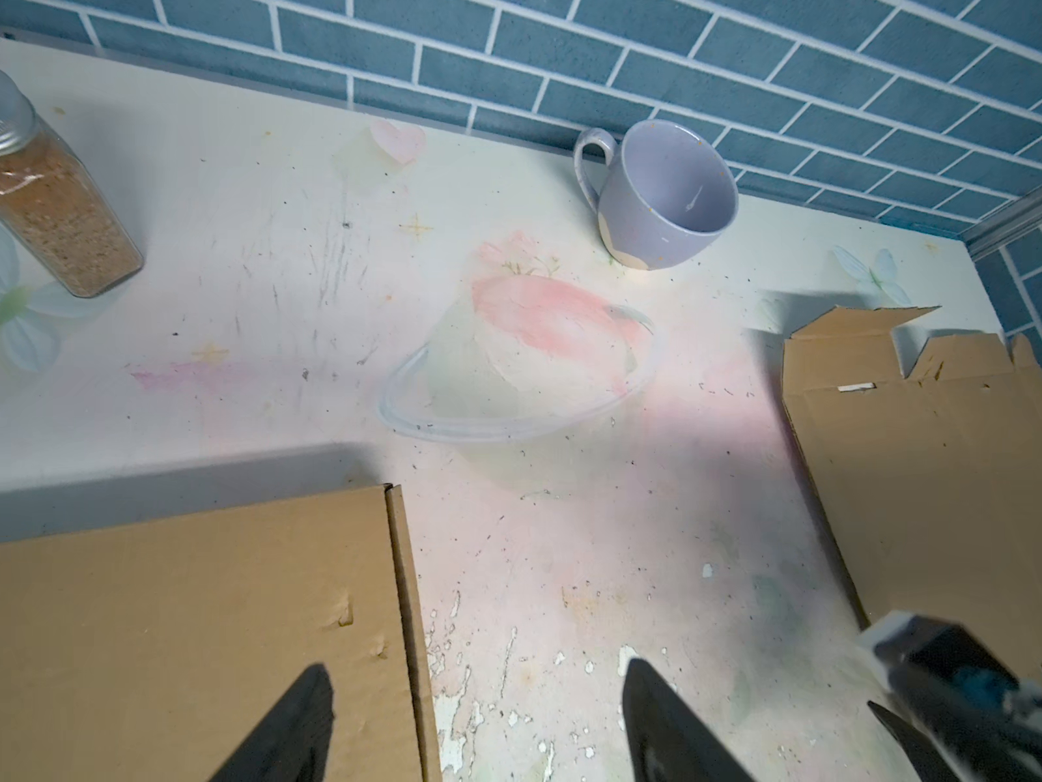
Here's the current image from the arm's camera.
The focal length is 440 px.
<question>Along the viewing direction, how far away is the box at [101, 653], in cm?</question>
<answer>Maybe 21.0 cm.</answer>
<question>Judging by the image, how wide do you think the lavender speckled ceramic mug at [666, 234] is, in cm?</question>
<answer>Something like 12.6 cm.</answer>
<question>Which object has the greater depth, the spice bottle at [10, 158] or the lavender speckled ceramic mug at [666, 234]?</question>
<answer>The lavender speckled ceramic mug, I'd say.</answer>
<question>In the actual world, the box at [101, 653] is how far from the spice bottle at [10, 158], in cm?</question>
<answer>Estimated: 23.8 cm.</answer>
